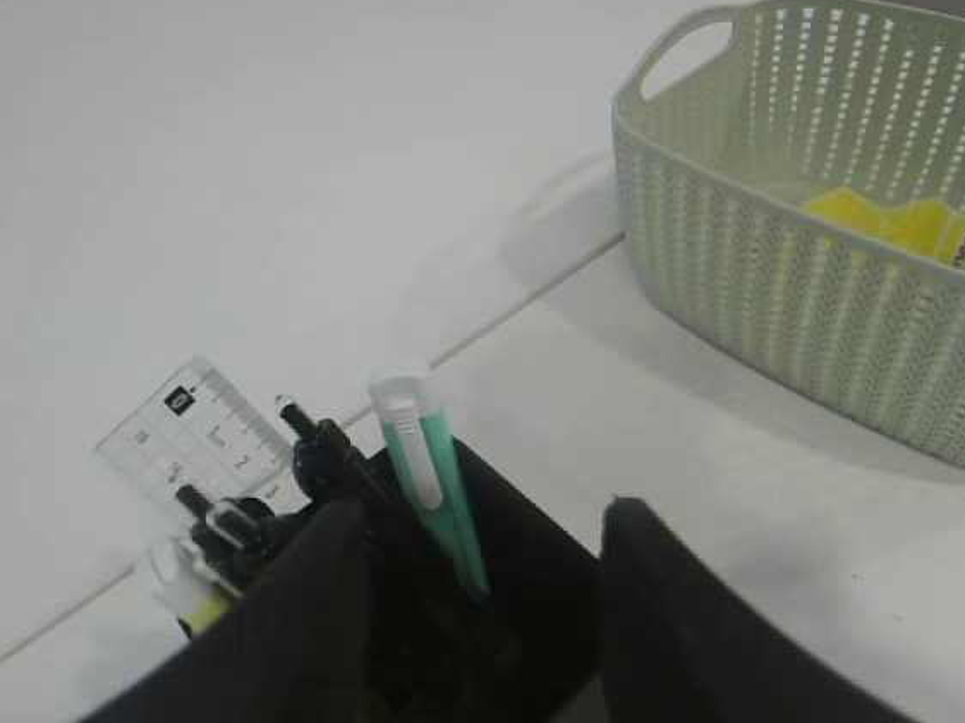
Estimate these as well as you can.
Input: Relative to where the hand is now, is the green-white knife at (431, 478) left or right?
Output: left
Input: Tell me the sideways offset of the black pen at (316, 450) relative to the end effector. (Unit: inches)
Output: 1.5 in to the left
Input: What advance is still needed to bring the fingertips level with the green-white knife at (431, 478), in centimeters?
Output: roughly 7.6 cm
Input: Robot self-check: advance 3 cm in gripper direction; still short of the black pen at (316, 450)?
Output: yes
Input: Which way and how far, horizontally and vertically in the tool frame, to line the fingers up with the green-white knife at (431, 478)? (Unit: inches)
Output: 0.5 in to the left / 1.1 in down
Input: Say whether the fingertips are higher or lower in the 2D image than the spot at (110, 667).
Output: higher
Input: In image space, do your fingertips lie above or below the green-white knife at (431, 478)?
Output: below
